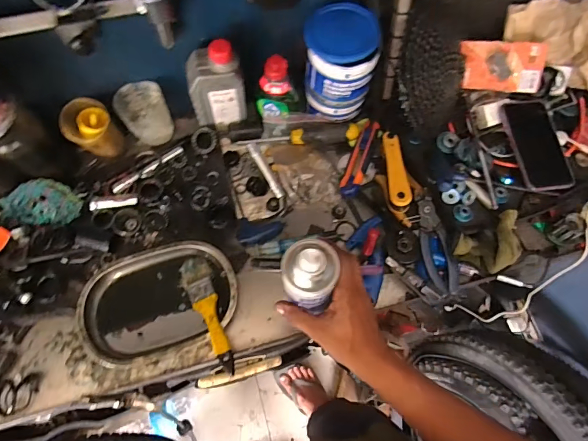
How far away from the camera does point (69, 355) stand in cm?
56.8

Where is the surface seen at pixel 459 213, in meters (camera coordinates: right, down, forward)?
(0.245, -0.011, 0.581)

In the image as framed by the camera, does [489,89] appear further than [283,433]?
No

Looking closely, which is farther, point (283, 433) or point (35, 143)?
point (283, 433)

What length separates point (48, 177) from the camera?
2.041 ft

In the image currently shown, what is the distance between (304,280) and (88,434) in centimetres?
68.7

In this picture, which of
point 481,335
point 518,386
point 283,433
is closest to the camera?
point 518,386

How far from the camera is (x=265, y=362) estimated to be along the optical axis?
0.657 meters

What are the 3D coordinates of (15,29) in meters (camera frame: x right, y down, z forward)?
(-0.330, -0.226, 0.467)

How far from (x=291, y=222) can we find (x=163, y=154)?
242 millimetres

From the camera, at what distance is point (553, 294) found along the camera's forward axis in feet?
3.208

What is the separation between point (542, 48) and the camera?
62.1cm

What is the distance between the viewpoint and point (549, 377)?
0.875m

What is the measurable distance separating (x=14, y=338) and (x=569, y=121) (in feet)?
3.014

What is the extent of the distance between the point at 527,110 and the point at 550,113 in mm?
42

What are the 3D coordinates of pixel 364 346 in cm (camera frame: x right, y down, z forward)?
(8.1, 14.6, 45.6)

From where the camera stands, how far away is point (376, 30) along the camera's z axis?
0.532m

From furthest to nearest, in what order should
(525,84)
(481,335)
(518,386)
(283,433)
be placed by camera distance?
(283,433), (481,335), (518,386), (525,84)

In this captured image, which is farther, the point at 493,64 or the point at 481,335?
the point at 481,335

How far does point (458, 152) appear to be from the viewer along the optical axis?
2.029 ft

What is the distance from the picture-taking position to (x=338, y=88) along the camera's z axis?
1.889 feet

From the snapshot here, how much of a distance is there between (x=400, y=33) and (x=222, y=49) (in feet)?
0.811

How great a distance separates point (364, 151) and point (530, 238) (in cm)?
30.9
